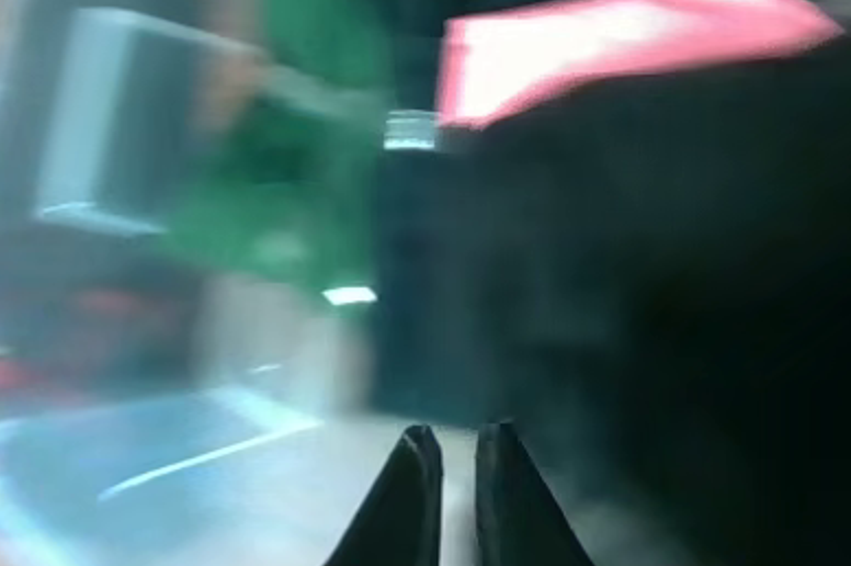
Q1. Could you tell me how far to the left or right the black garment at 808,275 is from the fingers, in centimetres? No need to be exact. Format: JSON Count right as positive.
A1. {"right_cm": 8}

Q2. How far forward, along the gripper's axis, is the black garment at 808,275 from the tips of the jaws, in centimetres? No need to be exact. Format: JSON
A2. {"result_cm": 7}

